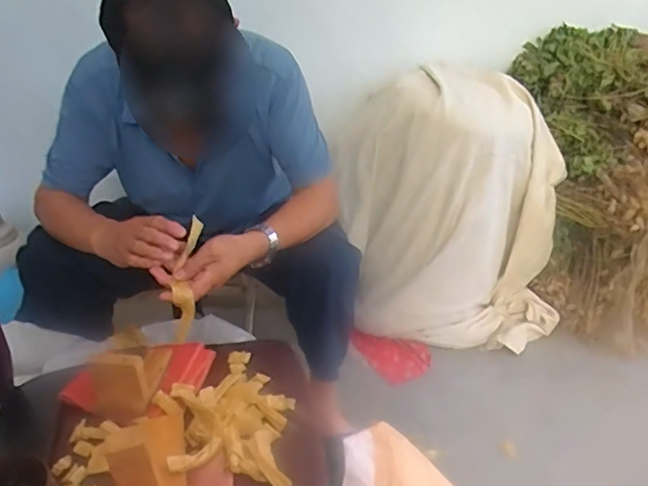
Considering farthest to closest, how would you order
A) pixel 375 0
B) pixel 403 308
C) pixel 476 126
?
pixel 375 0, pixel 403 308, pixel 476 126

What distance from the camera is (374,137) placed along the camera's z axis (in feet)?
4.33

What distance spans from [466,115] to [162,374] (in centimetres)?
87.3

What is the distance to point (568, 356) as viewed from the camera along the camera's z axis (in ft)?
4.79

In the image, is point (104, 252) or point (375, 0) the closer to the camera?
point (104, 252)

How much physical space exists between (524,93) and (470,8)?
2.701 feet

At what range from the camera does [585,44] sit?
1.64m

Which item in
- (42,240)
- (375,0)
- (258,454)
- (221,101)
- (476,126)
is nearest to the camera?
(258,454)

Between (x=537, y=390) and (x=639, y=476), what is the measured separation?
0.894ft

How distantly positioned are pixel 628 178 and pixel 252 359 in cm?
114.0

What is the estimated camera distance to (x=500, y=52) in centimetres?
217.9

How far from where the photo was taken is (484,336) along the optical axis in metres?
1.50

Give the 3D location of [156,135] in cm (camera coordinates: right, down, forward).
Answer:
(-29.0, -18.6, 99.2)

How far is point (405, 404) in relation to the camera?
53.58 inches

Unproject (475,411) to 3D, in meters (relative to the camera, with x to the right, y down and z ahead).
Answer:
(0.349, 0.389, 1.322)

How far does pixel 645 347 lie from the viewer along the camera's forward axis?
4.751 ft

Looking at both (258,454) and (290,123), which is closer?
(258,454)

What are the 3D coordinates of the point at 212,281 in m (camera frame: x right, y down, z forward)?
(-0.163, 0.056, 0.838)

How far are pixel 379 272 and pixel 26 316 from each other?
0.80m

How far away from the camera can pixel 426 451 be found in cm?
120.5

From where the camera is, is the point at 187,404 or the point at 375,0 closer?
the point at 187,404

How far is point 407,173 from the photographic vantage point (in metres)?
1.32

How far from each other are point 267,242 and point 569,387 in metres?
0.88
